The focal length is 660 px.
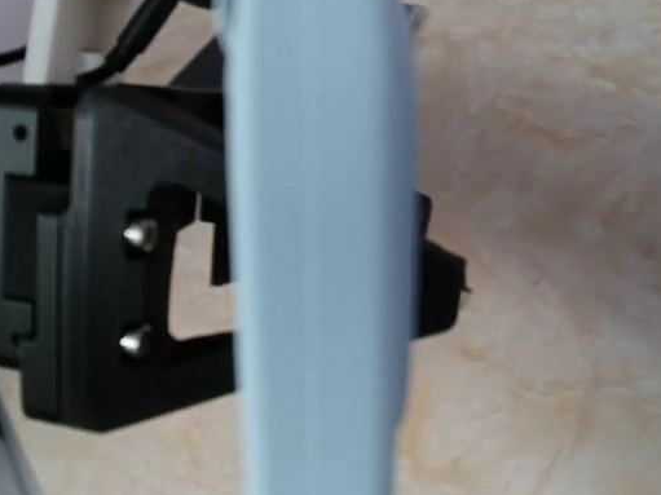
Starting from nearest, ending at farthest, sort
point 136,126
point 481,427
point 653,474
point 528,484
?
point 136,126
point 653,474
point 528,484
point 481,427

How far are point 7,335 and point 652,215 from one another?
28.2 cm

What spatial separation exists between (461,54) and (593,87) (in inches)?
3.89

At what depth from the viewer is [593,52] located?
36.5cm

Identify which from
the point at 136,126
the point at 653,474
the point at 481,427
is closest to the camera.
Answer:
the point at 136,126

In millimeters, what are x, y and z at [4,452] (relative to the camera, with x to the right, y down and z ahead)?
(-248, 158, 460)

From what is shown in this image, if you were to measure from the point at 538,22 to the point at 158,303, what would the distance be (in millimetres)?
357

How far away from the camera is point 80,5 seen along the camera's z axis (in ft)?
0.505

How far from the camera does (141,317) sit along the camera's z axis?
0.120 meters

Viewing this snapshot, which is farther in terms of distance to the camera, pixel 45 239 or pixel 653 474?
pixel 653 474

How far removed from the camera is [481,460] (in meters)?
0.286

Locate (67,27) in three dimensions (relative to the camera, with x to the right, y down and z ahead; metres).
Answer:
(-0.065, -0.055, 0.152)

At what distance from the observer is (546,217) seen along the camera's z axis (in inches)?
12.97

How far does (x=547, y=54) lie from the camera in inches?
15.05

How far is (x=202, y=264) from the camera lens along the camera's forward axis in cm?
44.8

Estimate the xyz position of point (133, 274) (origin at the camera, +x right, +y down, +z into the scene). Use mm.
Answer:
(-36, 5, 117)

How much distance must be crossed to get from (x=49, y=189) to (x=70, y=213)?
2.1 centimetres

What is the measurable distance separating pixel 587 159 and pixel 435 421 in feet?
0.515

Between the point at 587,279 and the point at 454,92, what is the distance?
6.34 inches

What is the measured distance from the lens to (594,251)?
307 millimetres

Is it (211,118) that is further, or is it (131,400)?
(211,118)

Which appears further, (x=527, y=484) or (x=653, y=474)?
(x=527, y=484)

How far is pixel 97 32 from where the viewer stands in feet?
0.536
